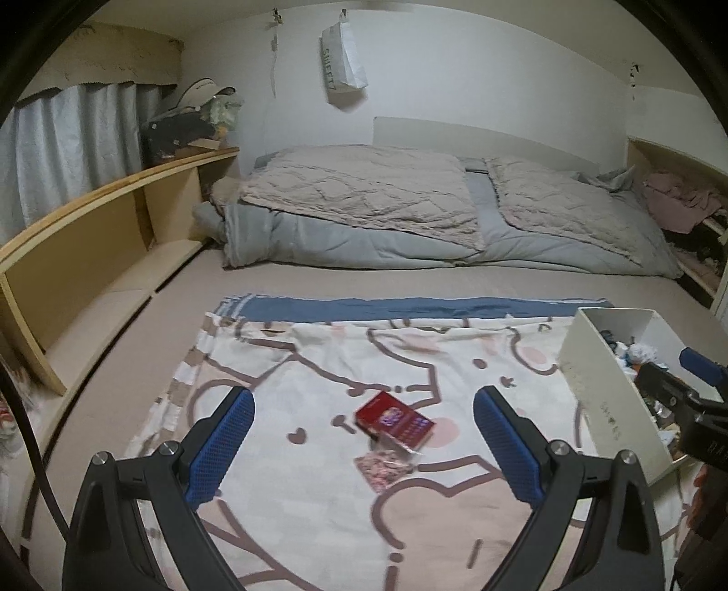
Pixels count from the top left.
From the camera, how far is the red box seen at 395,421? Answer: 31.9 centimetres.
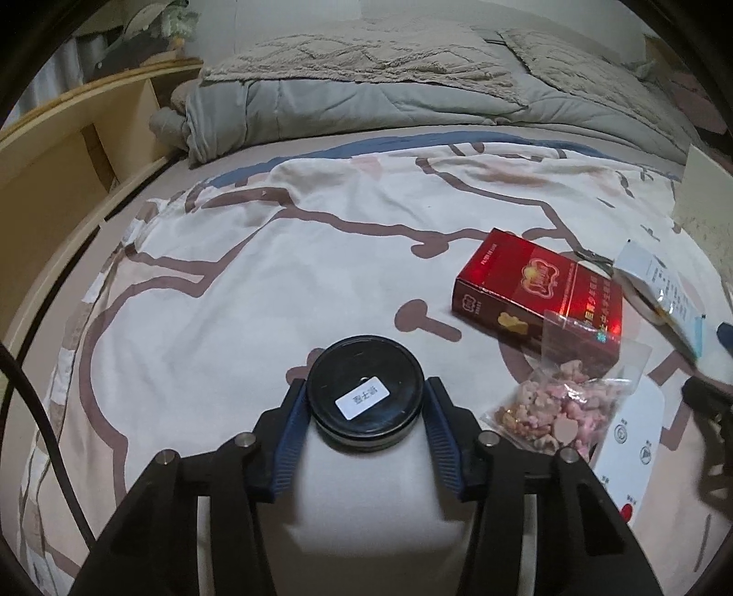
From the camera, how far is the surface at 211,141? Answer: 39.3 centimetres.
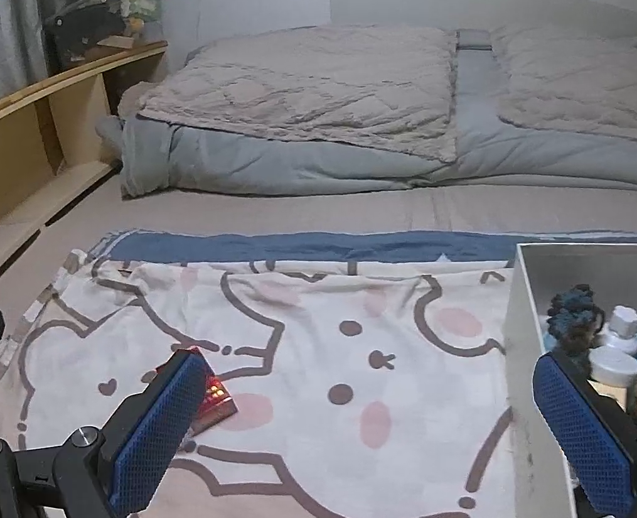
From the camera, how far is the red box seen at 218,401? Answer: 33.6 centimetres.
